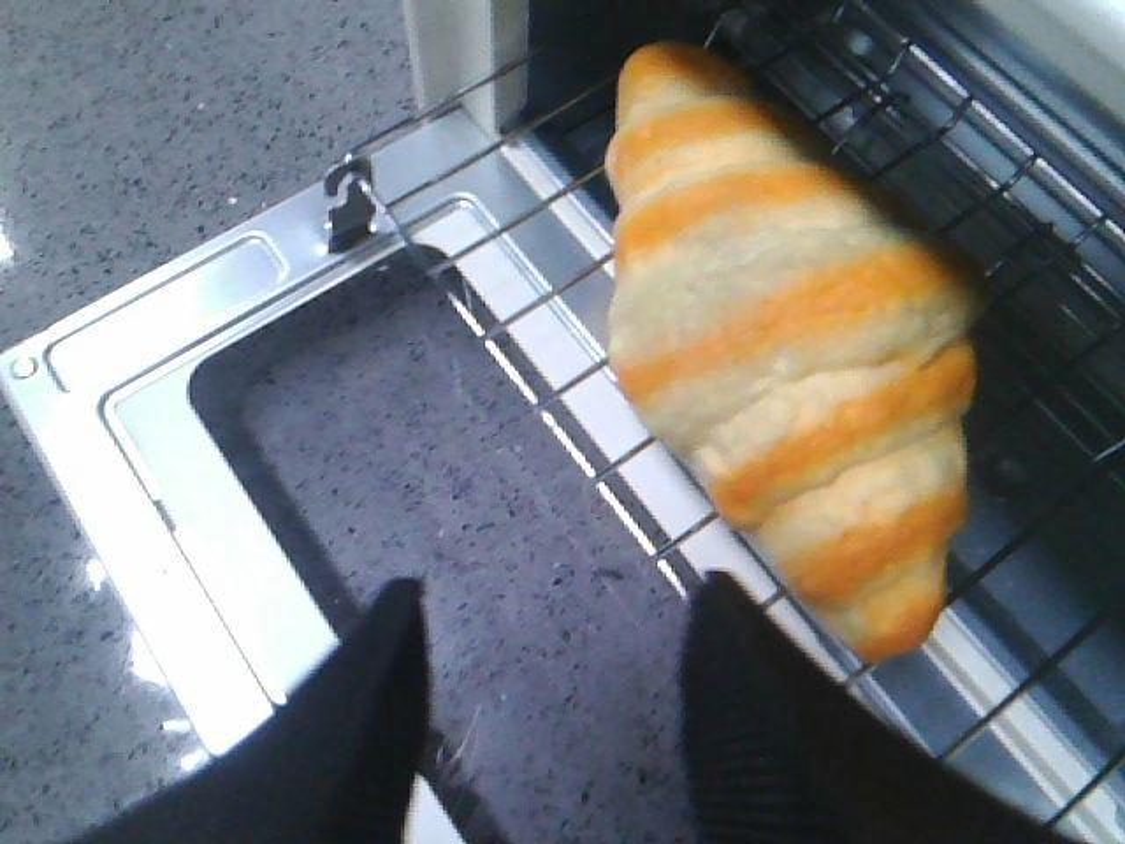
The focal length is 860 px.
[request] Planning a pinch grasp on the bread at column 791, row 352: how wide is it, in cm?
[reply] 6.5 cm
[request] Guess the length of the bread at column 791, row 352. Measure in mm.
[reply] 112 mm
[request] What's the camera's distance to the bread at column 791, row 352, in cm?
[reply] 16.7 cm
